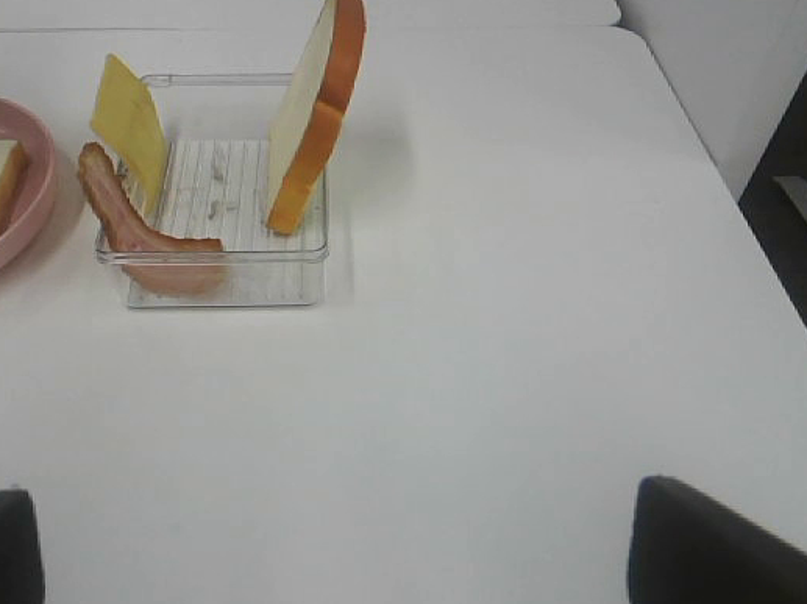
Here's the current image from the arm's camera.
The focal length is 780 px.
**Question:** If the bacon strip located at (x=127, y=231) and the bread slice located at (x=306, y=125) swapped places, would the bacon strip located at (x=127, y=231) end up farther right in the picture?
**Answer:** Yes

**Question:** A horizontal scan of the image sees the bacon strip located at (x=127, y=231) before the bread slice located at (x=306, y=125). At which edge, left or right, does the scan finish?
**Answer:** Right

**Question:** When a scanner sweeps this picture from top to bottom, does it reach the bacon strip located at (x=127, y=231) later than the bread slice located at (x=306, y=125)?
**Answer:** Yes

